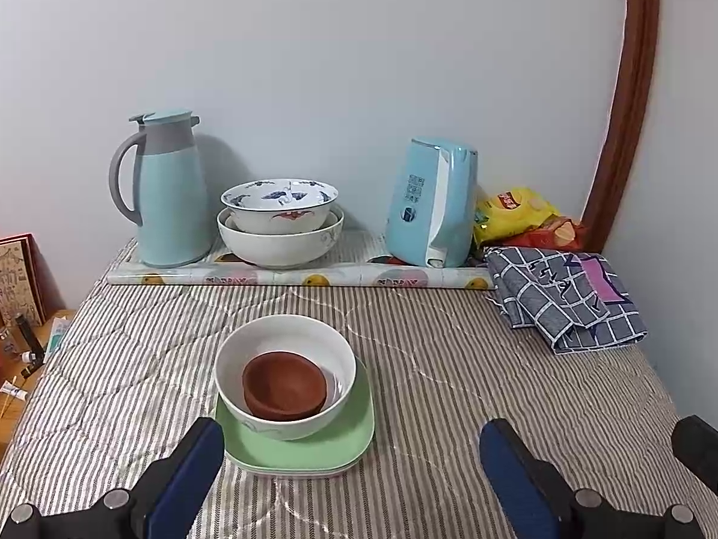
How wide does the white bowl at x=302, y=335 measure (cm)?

Looks like 12.2 centimetres.

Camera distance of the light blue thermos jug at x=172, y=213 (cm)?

I'd estimate 48.7 centimetres.

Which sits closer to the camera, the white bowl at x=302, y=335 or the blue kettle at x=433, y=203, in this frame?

The white bowl sits closer.

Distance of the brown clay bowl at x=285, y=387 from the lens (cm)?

I'd say 31.1 centimetres.

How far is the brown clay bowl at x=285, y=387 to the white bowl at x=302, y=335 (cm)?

Roughly 5.9 centimetres.

